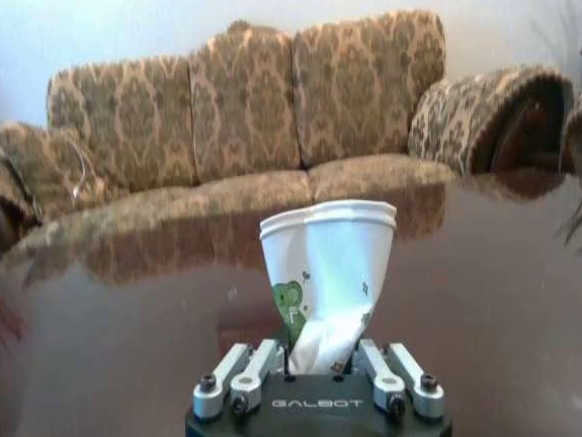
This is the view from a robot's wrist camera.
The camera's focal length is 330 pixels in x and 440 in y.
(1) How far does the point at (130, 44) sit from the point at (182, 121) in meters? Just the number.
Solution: 0.58
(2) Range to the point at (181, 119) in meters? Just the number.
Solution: 1.66
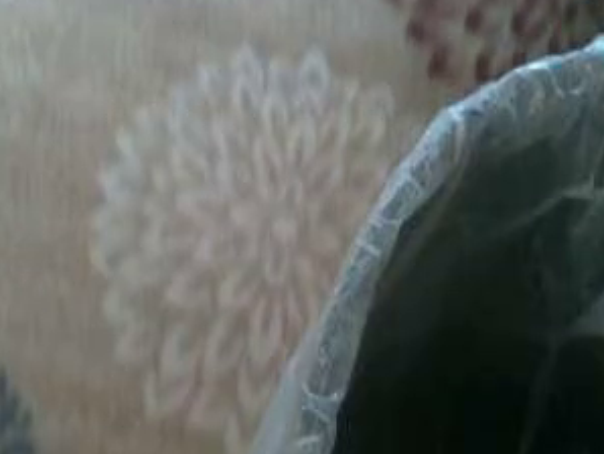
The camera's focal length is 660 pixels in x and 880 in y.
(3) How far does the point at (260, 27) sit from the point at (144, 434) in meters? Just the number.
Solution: 0.40
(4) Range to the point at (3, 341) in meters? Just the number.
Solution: 0.64
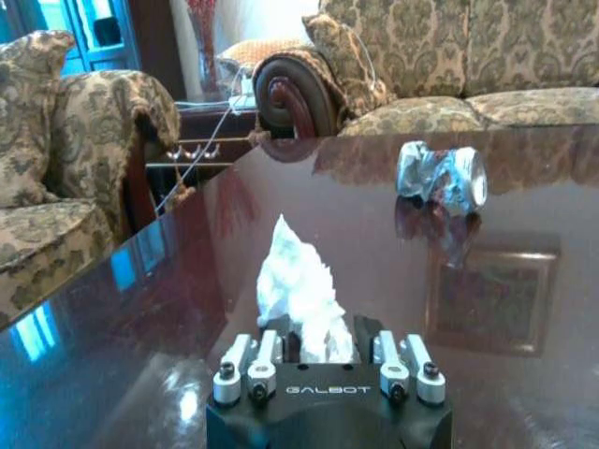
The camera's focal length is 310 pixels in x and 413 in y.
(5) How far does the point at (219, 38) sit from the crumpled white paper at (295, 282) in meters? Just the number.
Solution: 2.23
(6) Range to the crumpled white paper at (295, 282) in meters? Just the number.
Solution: 0.21
